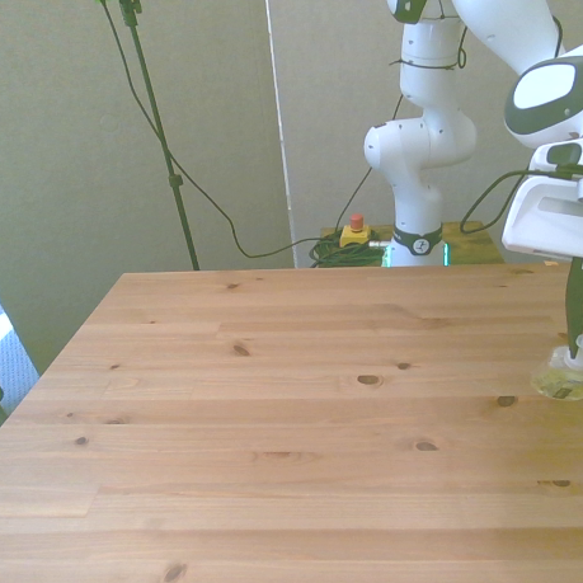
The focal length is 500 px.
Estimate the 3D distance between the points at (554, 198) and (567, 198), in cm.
1.2
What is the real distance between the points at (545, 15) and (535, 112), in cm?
21.7
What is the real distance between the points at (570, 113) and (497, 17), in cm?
22.9
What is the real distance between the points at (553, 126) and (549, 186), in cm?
7.8
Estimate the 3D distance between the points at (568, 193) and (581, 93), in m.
0.101
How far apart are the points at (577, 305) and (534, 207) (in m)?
0.107
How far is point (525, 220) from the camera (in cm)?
50.8
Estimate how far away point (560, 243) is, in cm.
49.8
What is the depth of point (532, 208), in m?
0.508
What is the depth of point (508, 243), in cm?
52.8
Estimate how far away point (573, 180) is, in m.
0.490
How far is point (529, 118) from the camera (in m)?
0.540
